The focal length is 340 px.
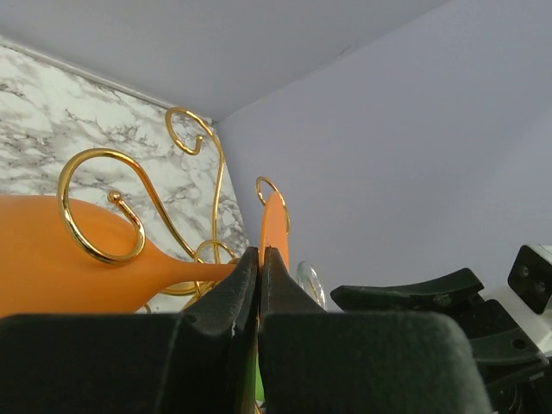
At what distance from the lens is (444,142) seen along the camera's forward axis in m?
0.754

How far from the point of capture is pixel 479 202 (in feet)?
2.375

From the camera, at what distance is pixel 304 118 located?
35.48 inches

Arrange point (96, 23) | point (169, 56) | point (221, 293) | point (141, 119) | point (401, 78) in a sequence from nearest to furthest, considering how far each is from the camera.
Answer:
point (221, 293) < point (96, 23) < point (169, 56) < point (141, 119) < point (401, 78)

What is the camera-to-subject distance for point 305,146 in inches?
35.45

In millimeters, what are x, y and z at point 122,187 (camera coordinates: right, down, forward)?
(-278, -42, 596)

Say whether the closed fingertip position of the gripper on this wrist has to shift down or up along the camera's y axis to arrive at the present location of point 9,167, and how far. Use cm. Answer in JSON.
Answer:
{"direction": "up", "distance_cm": 7.6}

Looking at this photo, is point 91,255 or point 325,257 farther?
point 325,257

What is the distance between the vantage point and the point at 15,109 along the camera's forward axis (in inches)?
18.57

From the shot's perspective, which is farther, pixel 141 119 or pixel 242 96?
pixel 242 96

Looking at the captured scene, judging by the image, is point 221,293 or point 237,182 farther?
point 237,182

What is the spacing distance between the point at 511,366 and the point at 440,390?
0.790 ft

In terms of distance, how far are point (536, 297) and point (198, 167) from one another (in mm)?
723

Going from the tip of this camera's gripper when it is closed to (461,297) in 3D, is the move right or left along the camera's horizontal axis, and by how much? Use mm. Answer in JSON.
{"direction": "right", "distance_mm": 153}

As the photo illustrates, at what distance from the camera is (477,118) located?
0.725 meters

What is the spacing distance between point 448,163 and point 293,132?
0.392 metres

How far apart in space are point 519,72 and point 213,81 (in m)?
0.659

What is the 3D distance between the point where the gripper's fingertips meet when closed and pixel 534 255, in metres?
0.222

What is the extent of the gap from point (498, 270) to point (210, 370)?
819mm

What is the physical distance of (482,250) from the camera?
72.3 centimetres

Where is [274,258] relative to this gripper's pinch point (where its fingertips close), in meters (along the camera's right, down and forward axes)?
(0.005, -0.001, -0.022)

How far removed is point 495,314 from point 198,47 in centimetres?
64.9

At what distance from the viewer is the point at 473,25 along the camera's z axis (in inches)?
28.70

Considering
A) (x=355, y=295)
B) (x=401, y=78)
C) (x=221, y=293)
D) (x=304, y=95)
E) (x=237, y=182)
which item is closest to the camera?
(x=221, y=293)

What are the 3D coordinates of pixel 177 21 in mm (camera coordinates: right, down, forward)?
(-173, -324, 571)

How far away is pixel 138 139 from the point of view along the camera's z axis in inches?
26.52

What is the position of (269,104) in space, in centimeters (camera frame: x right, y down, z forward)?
(-2.6, -29.8, 94.5)
